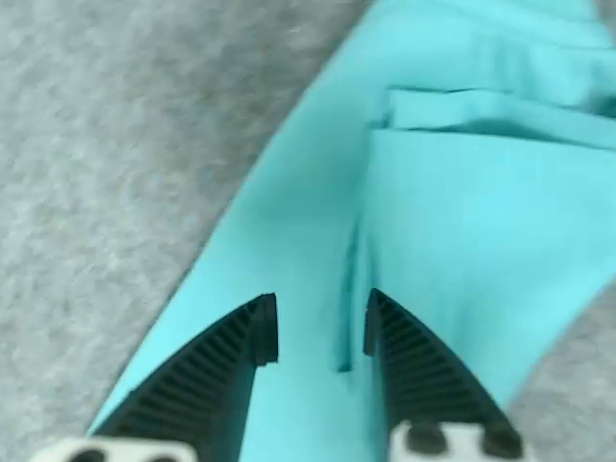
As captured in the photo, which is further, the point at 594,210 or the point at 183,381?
the point at 594,210

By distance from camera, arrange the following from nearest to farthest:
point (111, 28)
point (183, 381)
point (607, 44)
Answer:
point (183, 381)
point (607, 44)
point (111, 28)

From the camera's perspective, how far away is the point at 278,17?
165 millimetres

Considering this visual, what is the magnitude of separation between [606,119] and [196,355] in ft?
0.497

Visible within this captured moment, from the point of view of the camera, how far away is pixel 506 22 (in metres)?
0.152

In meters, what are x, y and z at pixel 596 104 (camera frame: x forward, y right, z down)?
(0.152, 0.098, -0.043)

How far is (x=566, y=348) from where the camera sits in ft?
0.541

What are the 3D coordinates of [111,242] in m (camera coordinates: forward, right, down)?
(0.184, -0.082, 0.005)

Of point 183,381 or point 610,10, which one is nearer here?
point 183,381

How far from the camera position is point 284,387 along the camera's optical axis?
0.180 m

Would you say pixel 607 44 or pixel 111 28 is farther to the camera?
pixel 111 28

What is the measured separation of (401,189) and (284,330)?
72 mm

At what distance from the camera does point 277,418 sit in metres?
0.182

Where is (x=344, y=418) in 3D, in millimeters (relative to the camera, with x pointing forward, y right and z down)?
(178, 15, 75)

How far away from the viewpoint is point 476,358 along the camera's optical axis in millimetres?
159

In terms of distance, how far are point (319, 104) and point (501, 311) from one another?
0.099 m

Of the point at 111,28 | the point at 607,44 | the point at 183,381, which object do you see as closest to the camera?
the point at 183,381

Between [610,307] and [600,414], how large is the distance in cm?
4.1

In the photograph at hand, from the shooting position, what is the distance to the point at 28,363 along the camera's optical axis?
0.642ft

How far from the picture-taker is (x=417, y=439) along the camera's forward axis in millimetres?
74

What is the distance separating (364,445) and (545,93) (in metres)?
0.147

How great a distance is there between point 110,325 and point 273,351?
99 millimetres

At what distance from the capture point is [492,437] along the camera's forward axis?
7.5cm
